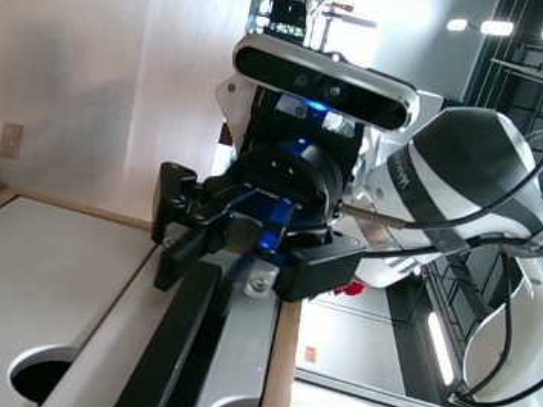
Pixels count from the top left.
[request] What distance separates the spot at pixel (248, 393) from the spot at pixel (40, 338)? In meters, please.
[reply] 0.094 m
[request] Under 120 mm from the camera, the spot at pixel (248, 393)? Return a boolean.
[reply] False
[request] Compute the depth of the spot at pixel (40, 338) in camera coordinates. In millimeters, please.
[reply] 244 mm
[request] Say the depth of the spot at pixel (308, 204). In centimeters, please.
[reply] 36.1 cm
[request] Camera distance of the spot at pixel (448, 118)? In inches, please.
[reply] 18.8 in
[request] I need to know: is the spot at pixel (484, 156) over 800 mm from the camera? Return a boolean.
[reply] False
